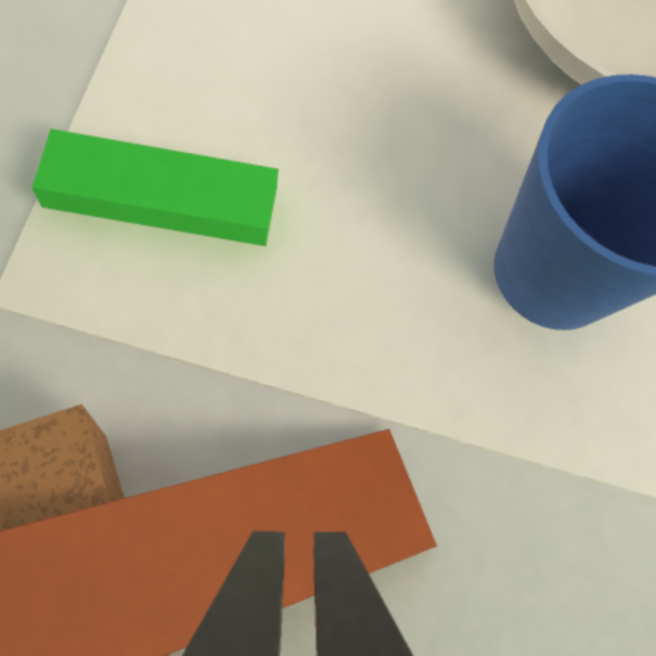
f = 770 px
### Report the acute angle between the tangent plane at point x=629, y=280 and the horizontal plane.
82°

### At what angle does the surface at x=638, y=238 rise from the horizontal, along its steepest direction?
82°

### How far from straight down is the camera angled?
21°

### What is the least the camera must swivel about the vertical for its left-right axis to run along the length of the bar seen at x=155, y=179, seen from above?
8°

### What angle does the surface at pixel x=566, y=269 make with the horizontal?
82°

